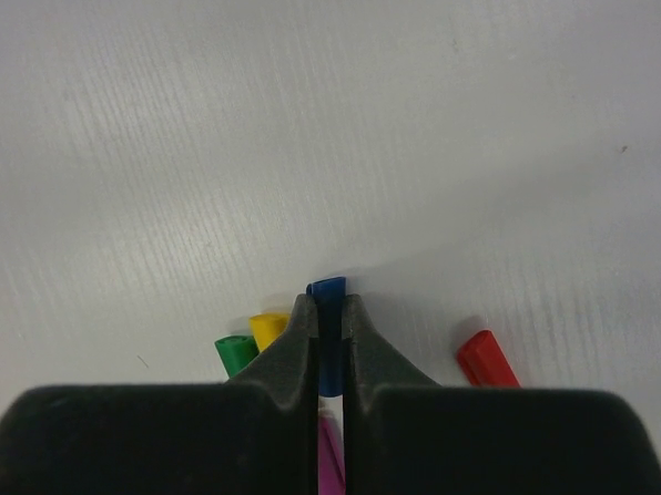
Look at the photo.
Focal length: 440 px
1. Out of point (245, 291) and point (519, 480), which one is the farther away?
point (245, 291)
2. How much distance separates the camera from point (231, 342)?
6.0 inches
3. Could you estimate how far point (241, 186) is from the camera?
5.9 inches
4. the camera and point (70, 265) more than 10 inches apart?
no
5. Tell me how far into the scene point (115, 357) sits, measured from the camera.
6.6 inches
6. What's the depth to point (323, 189)?
5.8 inches
